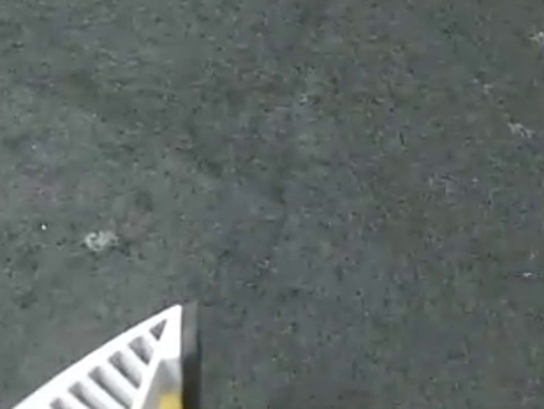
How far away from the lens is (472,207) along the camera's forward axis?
0.22 meters

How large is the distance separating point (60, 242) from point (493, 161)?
121 millimetres

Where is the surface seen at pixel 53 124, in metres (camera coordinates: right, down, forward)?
(-0.059, -0.022, 0.213)

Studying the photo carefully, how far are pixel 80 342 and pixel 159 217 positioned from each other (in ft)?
0.12

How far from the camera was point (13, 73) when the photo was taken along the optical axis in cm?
22.0

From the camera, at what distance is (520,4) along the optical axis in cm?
26.2

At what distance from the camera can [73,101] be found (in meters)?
0.22

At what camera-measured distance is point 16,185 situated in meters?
0.20

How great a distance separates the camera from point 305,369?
0.19 metres

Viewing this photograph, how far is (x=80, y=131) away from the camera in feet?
0.70

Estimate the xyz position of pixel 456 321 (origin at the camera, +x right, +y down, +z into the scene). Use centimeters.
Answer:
(4.6, 2.9, 20.2)

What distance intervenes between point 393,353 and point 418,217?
3.9 centimetres

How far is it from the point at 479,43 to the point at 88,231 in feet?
0.44

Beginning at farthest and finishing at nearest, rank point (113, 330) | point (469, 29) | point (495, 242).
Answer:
point (469, 29)
point (495, 242)
point (113, 330)

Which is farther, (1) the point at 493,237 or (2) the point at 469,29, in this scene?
(2) the point at 469,29

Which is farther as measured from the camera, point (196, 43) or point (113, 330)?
point (196, 43)

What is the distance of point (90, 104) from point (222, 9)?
0.176 feet

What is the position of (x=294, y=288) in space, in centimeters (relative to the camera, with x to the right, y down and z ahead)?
(0.6, 2.1, 20.0)

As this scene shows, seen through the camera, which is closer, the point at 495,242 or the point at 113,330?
the point at 113,330

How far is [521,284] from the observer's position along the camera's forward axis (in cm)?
21.0

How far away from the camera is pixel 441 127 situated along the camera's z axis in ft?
0.76

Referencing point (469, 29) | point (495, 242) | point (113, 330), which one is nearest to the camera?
point (113, 330)

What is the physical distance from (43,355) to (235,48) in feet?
0.35
